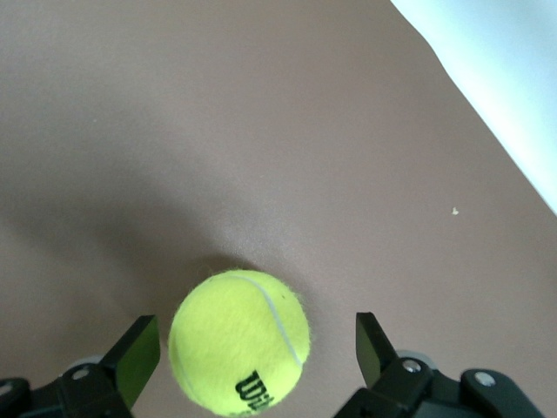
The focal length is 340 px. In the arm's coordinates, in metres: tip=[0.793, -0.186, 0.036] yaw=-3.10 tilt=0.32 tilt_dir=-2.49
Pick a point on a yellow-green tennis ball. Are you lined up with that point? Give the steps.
Yellow-green tennis ball: pixel (239, 340)
Spot straight below the gripper: (258, 333)
Offset right in the picture ≈ -0.014 m
Offset up in the picture ≈ 0.007 m (measured in the arm's xy plane; from this camera angle, the point appears below the landing spot)
Picture right, in the arm's axes = (cos(yaw), sin(yaw)) = (cos(-3.10), sin(-3.10)) = (-0.999, -0.042)
Picture up, in the arm's axes = (-sin(yaw), cos(yaw)) = (0.042, -0.999)
Move = offset right · picture right + offset up · picture up = -0.014 · (-0.999, -0.042) + 0.007 · (0.042, -0.999) = (0.014, -0.006) m
New position = tip + move = (0.793, -0.186) + (0.014, -0.006) = (0.807, -0.192) m
Distance to move = √(0.014² + (-0.006)²) = 0.015 m
Lined up (within 0.02 m)? 0.015 < 0.02, so yes
